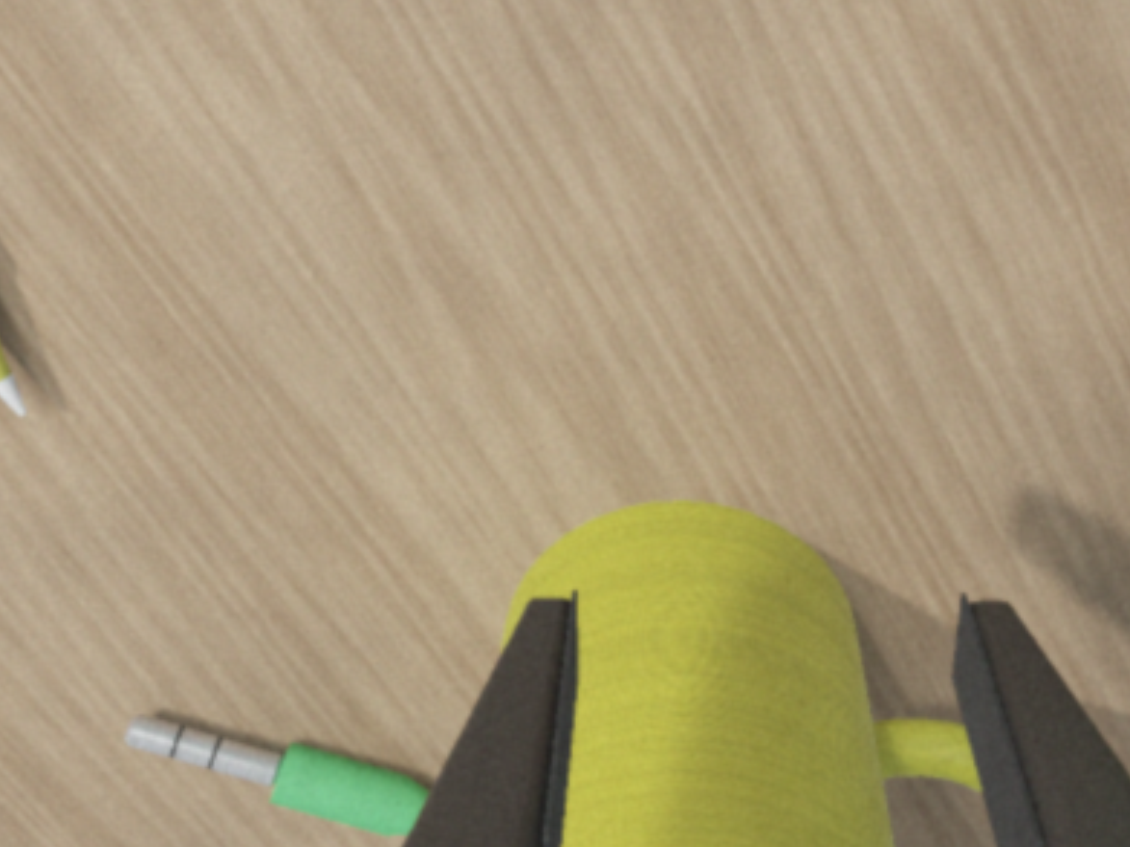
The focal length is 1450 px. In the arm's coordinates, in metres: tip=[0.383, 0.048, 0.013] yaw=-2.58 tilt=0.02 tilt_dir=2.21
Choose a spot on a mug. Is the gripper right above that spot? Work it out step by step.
Mug: at (723, 718)
Spot straight below the gripper: (735, 268)
Offset right in the picture ≈ -0.003 m
Offset up in the picture ≈ -0.046 m
Picture right, in the arm's axes = (cos(yaw), sin(yaw)) = (cos(-2.58), sin(-2.58)) = (-0.846, -0.533)
Picture up, in the arm's axes = (-sin(yaw), cos(yaw)) = (0.533, -0.846)
Move = offset right × picture right + offset up × picture up = -0.003 × (-0.846, -0.533) + (-0.046) × (0.533, -0.846) = (-0.022, 0.041) m
Target = tip + move = (0.383, 0.048) + (-0.022, 0.041) = (0.361, 0.089) m
Length of the move = √((-0.022)² + 0.041²) = 0.047 m
Lined up (within 0.02 m)? 0.047 ≥ 0.02, so no
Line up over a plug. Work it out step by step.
Plug: at (296, 776)
Spot straight below the gripper: (735, 268)
Offset right in the picture ≈ -0.083 m
Offset up in the picture ≈ -0.102 m
Picture right, in the arm's axes = (cos(yaw), sin(yaw)) = (cos(-2.58), sin(-2.58)) = (-0.846, -0.533)
Picture up, in the arm's axes = (-sin(yaw), cos(yaw)) = (0.533, -0.846)
Move = offset right × picture right + offset up × picture up = -0.083 × (-0.846, -0.533) + (-0.102) × (0.533, -0.846) = (0.016, 0.131) m
Target = tip + move = (0.383, 0.048) + (0.016, 0.131) = (0.399, 0.179) m
Length of the move = √(0.016² + 0.131²) = 0.132 m
Lined up to begin with (within 0.02 m)? 0.132 ≥ 0.02, so no
